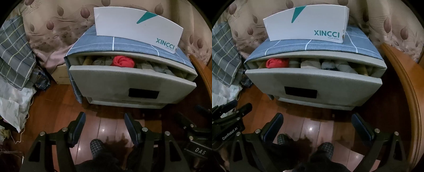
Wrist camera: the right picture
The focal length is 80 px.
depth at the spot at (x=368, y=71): 9.3 inches.
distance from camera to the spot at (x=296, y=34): 8.7 inches.
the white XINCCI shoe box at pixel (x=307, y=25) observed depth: 7.2 inches.
